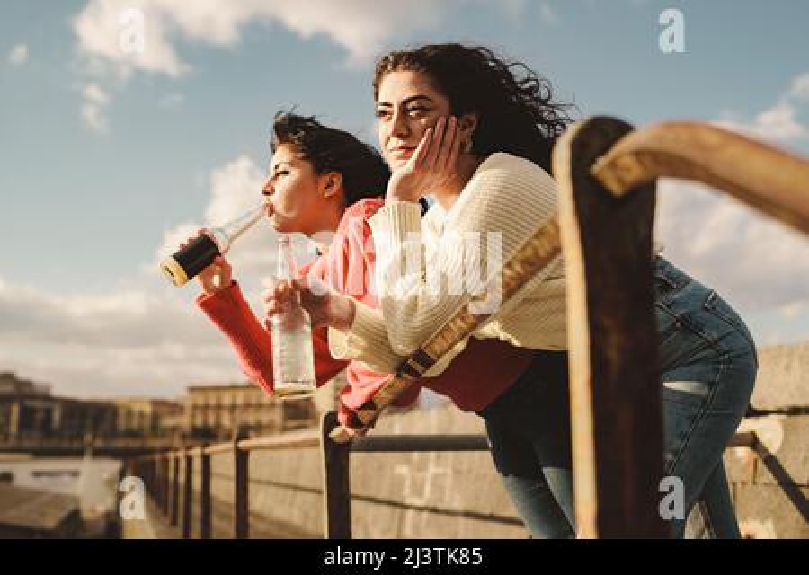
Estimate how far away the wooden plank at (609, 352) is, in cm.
75.7
